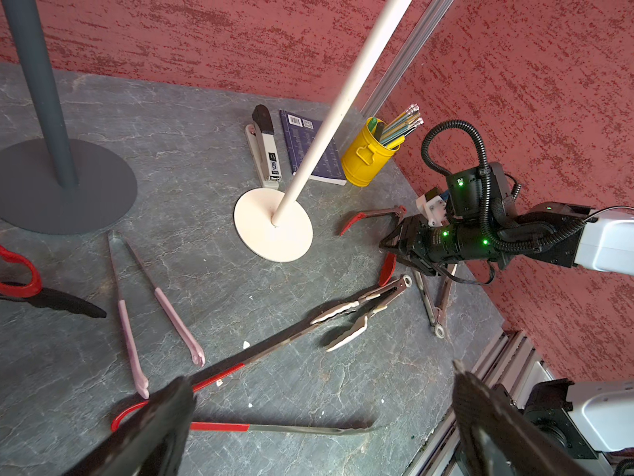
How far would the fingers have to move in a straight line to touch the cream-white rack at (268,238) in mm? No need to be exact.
353 mm
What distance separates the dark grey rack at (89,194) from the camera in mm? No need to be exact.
334 mm
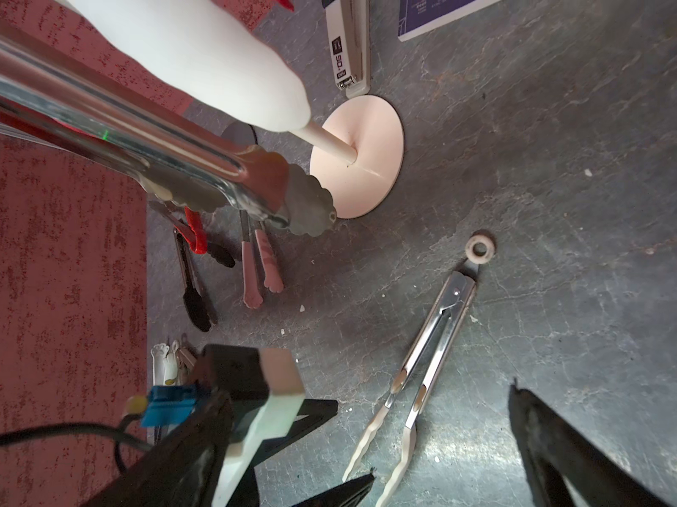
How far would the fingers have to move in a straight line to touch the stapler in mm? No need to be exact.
347 mm
